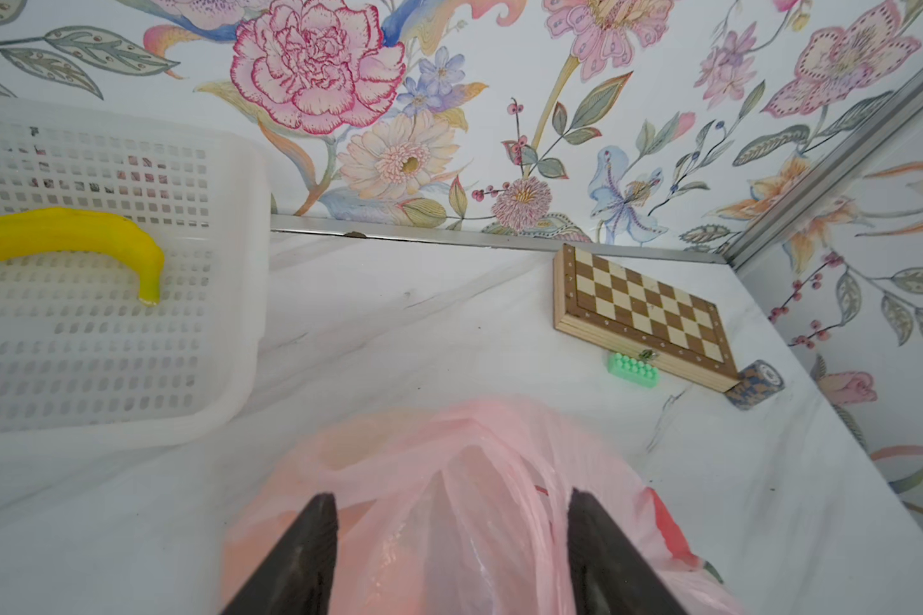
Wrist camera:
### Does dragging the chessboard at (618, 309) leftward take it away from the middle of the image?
no

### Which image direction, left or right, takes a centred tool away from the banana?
right

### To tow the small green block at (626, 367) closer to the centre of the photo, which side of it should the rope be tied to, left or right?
left

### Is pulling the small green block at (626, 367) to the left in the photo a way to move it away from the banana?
no

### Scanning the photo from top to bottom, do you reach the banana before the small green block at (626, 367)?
yes

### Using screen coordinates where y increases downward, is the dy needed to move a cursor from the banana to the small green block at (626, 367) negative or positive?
positive

